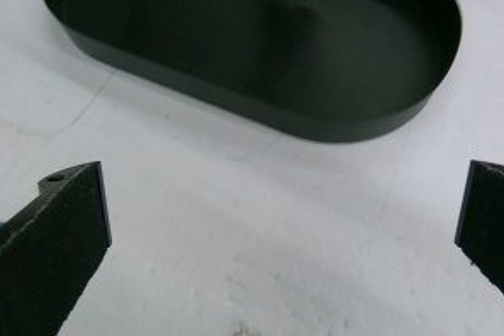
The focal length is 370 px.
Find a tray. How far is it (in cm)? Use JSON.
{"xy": [357, 124], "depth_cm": 20.7}
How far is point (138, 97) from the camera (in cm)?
25.2
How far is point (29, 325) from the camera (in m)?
0.06
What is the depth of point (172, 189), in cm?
22.5
